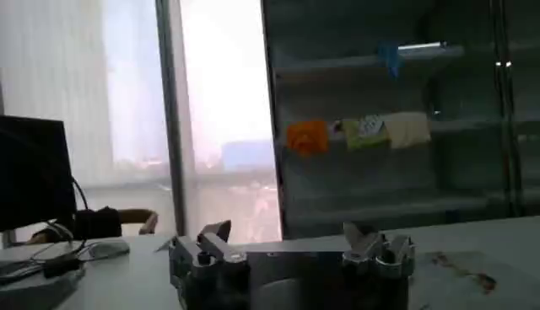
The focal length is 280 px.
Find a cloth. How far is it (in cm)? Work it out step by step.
Position in the image: (406, 124)
Opposite edges: (387, 133), (427, 124)
Apparent size = √((427 - 387)² + (133 - 124)²) = 41 px
True size ≈ 19.2 cm
Depth = focal length · true size / apparent size = 280 · 19.2 / 41 = 131.1 cm
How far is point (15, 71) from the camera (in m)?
1.911
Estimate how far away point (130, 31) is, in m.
1.891
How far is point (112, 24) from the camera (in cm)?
189.5
